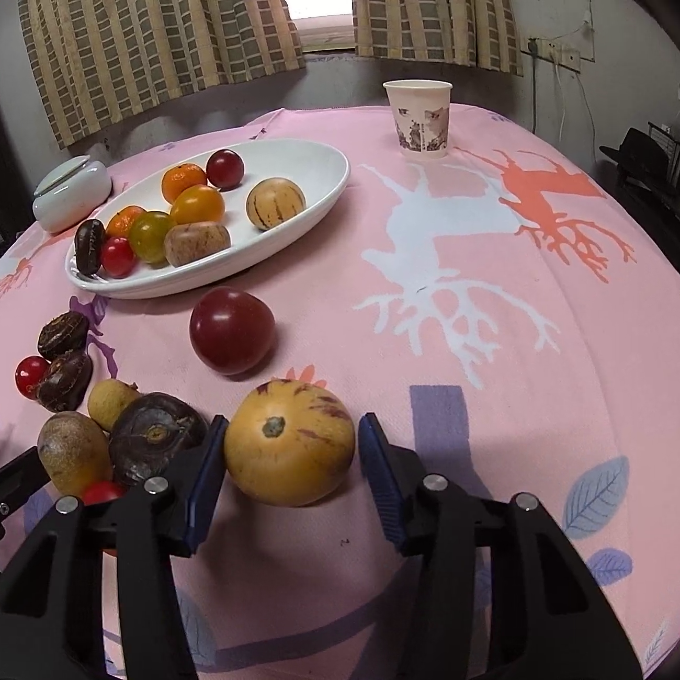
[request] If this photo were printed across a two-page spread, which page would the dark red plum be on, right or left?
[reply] left
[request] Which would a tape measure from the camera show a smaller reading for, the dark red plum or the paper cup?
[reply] the dark red plum
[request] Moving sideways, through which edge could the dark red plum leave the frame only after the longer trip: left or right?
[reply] right
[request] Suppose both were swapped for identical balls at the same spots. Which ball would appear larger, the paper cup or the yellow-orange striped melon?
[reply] the yellow-orange striped melon
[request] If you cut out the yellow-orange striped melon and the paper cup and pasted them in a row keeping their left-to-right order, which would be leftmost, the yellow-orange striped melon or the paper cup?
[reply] the yellow-orange striped melon
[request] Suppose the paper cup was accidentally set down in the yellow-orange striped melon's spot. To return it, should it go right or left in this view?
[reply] right
